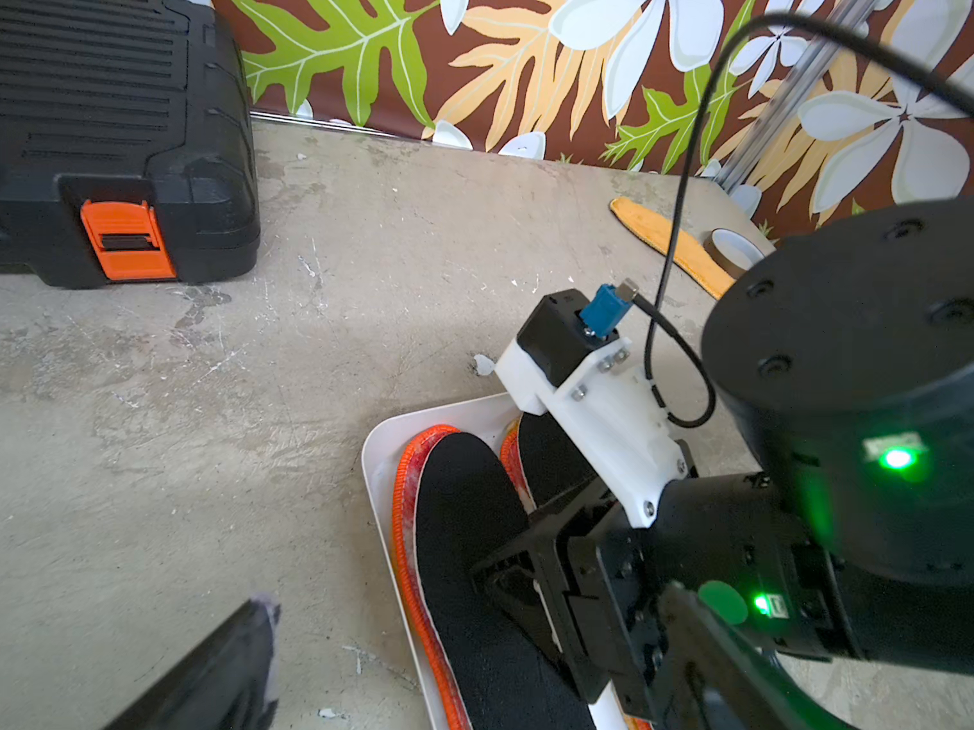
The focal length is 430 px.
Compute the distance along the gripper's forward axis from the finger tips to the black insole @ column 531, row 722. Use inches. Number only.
2.2
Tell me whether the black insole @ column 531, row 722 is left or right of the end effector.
right
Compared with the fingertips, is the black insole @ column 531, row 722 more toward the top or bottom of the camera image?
bottom
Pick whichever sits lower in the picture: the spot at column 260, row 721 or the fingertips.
the spot at column 260, row 721
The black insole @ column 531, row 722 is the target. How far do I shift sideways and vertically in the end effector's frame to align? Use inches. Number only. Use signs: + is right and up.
1.0, -5.9
